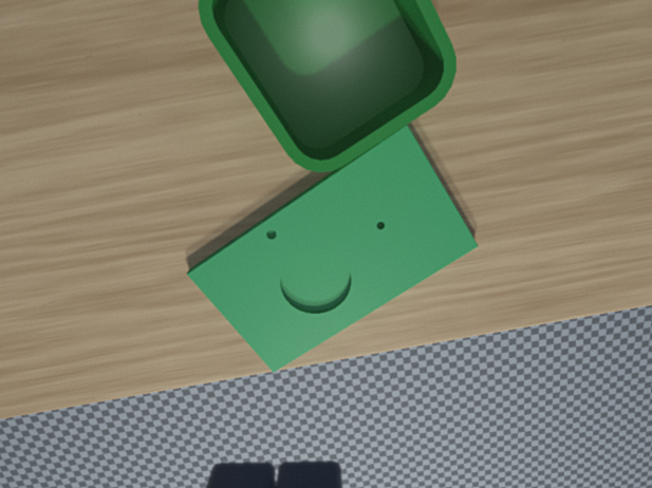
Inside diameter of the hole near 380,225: 0.005 metres
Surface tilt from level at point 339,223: 0°
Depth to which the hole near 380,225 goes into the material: 0.005 metres
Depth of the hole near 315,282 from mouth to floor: 0.004 metres
